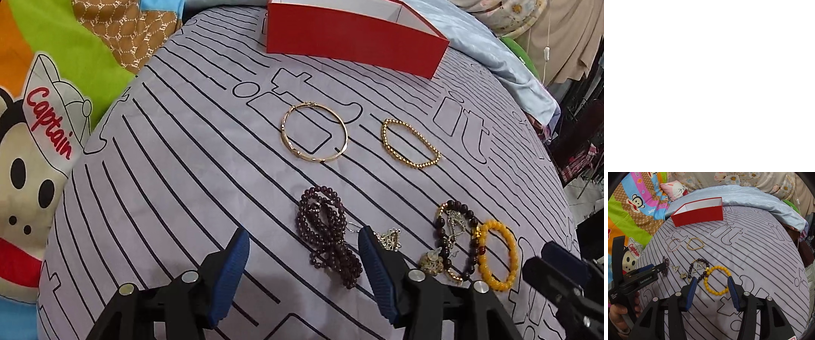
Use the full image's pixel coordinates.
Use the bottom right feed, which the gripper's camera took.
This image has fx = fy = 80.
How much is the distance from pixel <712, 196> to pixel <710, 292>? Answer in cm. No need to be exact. 64 cm.
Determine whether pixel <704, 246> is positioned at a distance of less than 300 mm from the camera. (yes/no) Yes.
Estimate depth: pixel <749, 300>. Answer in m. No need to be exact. 0.06 m.
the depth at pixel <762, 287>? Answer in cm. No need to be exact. 14 cm.
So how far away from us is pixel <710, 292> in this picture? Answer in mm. 154 mm.
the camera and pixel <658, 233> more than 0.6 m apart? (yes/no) No.
